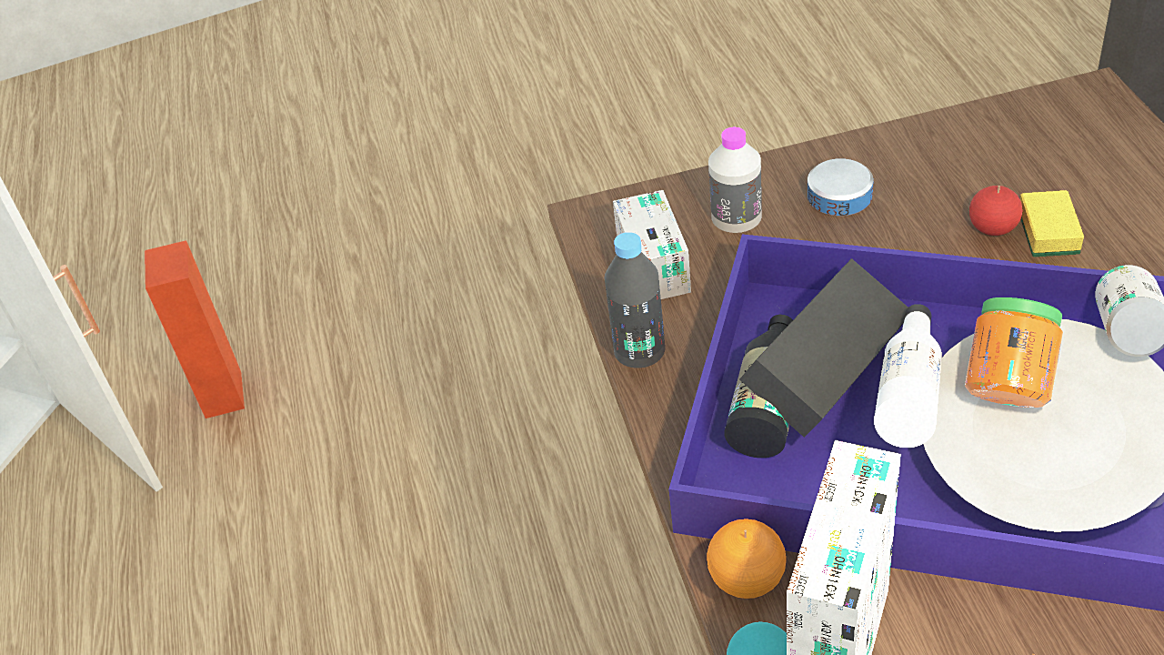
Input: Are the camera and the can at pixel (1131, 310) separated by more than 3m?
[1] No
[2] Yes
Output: [1] No
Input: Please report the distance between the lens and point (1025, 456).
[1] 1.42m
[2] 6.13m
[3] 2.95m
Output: [1] 1.42m
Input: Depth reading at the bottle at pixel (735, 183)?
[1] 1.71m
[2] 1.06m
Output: [1] 1.71m
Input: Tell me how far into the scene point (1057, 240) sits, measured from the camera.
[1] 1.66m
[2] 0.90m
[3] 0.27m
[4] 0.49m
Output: [1] 1.66m
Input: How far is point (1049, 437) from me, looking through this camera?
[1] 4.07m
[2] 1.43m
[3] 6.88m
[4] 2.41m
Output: [2] 1.43m
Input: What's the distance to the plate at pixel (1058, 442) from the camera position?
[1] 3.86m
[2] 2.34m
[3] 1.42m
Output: [3] 1.42m
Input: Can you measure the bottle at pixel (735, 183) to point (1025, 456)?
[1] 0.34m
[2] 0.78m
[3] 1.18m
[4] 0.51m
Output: [4] 0.51m
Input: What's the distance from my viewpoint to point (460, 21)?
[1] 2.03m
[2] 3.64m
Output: [2] 3.64m
